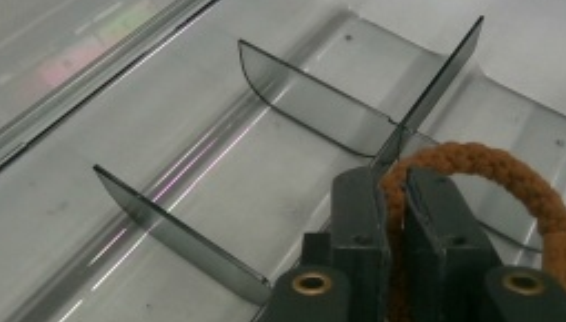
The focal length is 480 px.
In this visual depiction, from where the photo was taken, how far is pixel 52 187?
15.8 cm

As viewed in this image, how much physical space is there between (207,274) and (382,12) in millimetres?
121

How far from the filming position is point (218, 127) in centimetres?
16.9

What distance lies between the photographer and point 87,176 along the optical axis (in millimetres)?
160

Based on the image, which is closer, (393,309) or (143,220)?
(393,309)

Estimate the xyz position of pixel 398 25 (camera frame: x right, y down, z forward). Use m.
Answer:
(0.046, -0.054, 0.190)

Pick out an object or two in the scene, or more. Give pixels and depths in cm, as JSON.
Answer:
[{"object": "box", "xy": [538, 94], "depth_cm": 17.0}]

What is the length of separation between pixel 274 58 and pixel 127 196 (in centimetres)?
5.9

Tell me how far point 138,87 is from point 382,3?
0.097 metres

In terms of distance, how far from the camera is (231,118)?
0.560 ft

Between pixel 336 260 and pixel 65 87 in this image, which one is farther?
pixel 65 87

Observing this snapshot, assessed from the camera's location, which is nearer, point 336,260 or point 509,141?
point 336,260

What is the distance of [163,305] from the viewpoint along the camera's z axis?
5.31 inches

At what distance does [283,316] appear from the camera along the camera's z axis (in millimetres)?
63

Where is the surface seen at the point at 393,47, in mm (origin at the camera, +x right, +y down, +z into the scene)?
(44, -45, 189)

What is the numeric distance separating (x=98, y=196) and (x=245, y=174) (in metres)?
0.045

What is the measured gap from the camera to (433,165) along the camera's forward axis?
0.102m

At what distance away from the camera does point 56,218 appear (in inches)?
5.98
